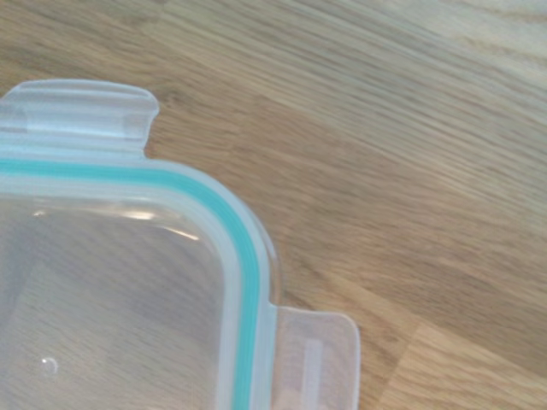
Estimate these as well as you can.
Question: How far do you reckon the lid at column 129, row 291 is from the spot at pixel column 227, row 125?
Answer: About 7.8 cm

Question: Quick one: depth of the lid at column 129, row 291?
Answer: About 21.0 cm

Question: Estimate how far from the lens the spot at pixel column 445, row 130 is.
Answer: About 20.3 cm

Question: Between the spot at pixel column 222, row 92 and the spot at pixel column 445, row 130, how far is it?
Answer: About 9.0 cm

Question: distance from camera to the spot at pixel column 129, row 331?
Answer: About 21.0 cm

